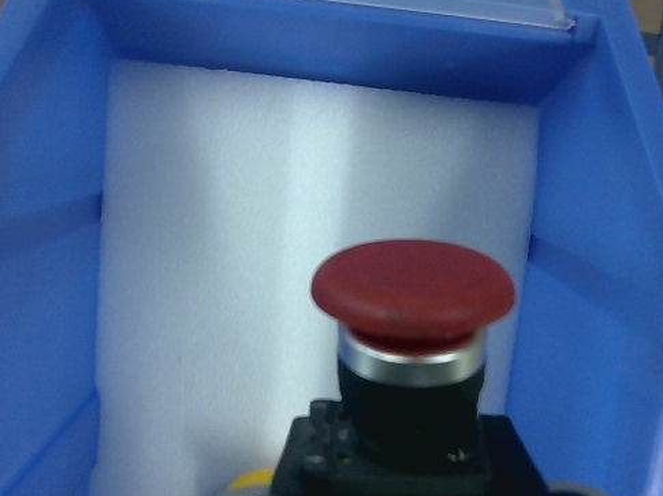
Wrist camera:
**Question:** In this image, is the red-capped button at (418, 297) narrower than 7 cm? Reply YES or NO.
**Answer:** YES

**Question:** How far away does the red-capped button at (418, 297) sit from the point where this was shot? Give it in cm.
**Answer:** Somewhere near 12.8 cm.

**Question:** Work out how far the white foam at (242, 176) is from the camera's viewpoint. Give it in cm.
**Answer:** Somewhere near 25.6 cm.

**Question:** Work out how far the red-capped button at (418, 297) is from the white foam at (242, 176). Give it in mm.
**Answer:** My estimate is 144 mm.

